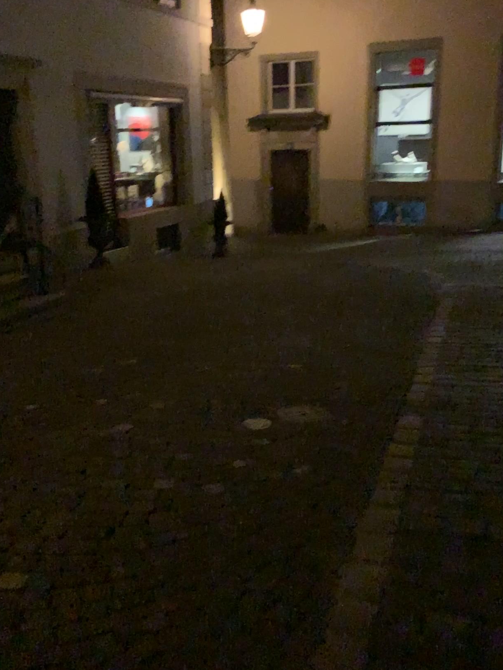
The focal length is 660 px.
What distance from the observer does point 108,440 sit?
353 centimetres

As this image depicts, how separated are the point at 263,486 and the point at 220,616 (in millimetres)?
937

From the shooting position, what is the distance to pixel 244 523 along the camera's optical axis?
2700 millimetres

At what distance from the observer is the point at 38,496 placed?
9.55 feet

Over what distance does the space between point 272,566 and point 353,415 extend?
1.64 metres

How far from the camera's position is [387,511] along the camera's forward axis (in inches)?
110

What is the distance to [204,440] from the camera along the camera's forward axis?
3553 millimetres

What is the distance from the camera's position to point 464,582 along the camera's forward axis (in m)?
2.28

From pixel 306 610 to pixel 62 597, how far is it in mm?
815

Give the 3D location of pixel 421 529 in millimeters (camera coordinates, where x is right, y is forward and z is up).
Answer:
(678, 2627, -780)

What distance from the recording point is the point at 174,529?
264 cm

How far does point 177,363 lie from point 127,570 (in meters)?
2.57

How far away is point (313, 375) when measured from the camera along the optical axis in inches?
182

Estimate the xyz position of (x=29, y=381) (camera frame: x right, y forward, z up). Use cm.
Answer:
(-151, 446, -32)

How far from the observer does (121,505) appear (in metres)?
2.83

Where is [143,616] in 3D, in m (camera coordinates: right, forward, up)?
(-0.35, 2.13, -0.90)
